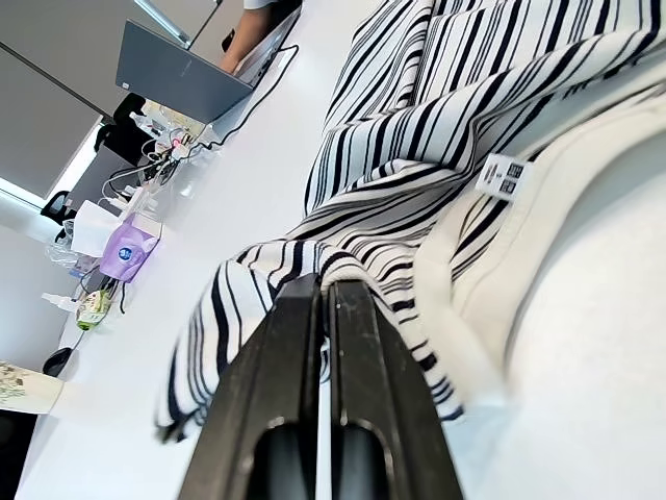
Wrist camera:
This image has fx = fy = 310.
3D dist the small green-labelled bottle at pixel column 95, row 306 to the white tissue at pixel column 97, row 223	18.1 centimeters
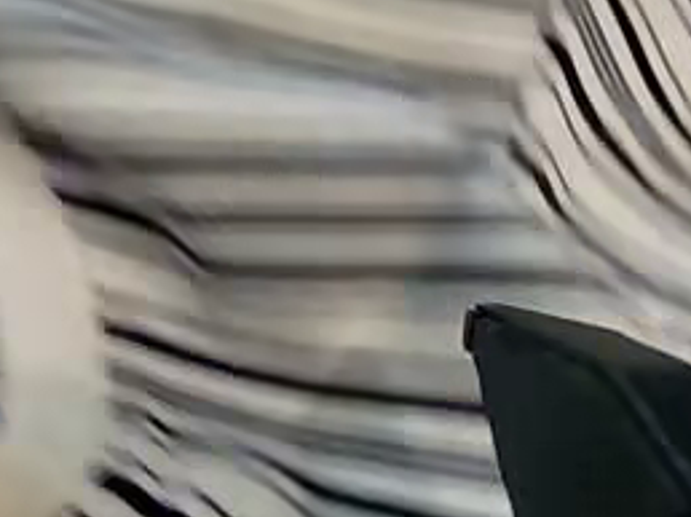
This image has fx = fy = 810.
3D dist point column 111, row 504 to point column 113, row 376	2.2 centimeters
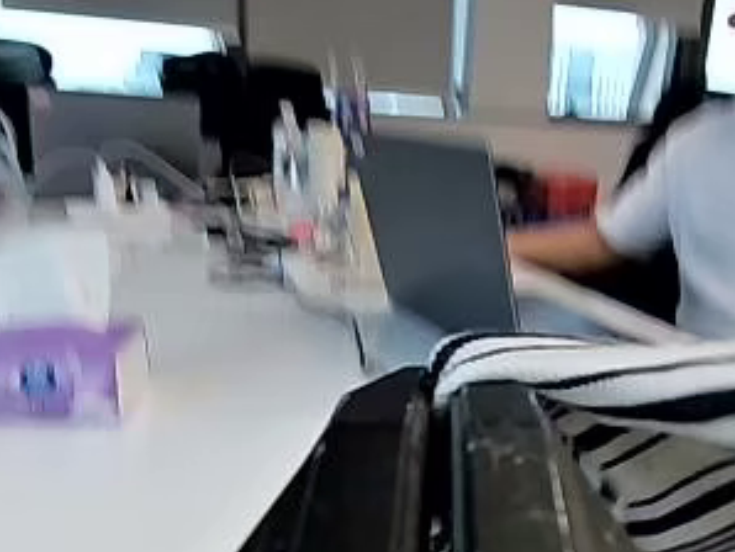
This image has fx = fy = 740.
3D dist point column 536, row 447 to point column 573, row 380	2.8 centimeters
